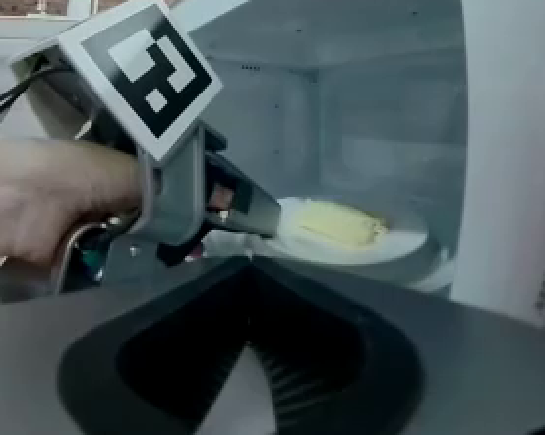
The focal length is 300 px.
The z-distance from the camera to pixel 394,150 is 35.3 cm.
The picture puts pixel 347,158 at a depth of 40.8 cm.
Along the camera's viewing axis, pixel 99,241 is 12.6 cm out.
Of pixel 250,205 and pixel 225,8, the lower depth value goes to pixel 225,8.
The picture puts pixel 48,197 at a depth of 11.3 cm.
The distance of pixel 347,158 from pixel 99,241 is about 34.8 cm.
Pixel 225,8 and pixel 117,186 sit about 10.9 cm from each other.
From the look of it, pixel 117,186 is 13.3 cm from the camera.
